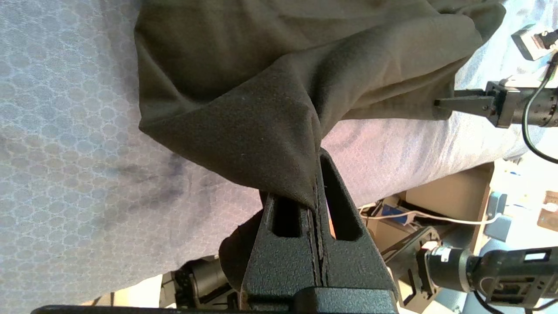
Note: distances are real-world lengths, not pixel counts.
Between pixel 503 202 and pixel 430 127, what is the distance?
3.238ft

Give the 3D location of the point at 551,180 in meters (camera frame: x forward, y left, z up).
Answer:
(1.168, -1.135, -0.083)

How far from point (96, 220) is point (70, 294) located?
0.056 metres

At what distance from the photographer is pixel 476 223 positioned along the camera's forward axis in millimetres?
1184

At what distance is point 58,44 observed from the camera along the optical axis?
0.135 metres

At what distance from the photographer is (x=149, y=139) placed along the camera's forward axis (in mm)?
176

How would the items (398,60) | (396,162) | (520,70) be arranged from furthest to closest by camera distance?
(520,70), (396,162), (398,60)

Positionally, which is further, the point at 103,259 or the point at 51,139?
the point at 103,259

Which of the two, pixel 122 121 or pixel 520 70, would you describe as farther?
pixel 520 70

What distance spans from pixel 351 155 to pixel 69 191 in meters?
0.259

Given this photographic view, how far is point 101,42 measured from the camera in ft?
0.480

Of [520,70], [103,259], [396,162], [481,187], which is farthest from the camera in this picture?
[481,187]

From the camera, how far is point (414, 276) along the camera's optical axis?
0.578 m

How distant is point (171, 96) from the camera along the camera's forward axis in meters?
0.157

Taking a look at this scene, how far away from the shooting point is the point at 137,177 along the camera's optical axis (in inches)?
7.05

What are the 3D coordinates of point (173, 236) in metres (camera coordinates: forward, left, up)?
(0.212, 0.078, -0.056)

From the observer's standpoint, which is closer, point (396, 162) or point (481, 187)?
point (396, 162)

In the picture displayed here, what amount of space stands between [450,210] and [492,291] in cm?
87.0

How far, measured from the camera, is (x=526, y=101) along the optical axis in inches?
14.06

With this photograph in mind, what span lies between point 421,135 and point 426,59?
17.4 centimetres

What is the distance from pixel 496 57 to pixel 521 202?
3.139 feet

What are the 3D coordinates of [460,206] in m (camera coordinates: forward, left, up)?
(1.239, -0.801, -0.203)

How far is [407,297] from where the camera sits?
0.565m
